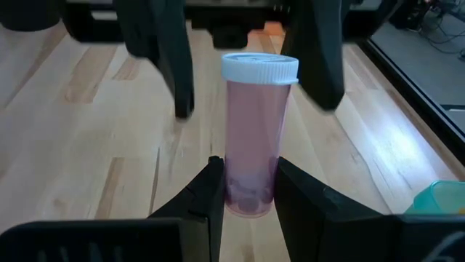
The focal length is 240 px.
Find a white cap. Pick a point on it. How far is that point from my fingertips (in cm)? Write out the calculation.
Where the fingertips would meet: pixel (254, 169), depth ≈ 10.9 cm
White cap: pixel (260, 68), depth ≈ 7.1 cm
Ahead = object depth − fingertip depth = 7.1 − 10.9 = -3.8 cm
Right of the fingertips ≈ -0.2 cm
Down from the fingertips ≈ -3.6 cm
Total distance = √(ahead² + right² + down²) = √((-3.8)² + (-0.2)² + (-3.6)²) = 5.2 cm
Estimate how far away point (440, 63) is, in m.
2.26
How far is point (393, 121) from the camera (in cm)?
32.4
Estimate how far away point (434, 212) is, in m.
0.17
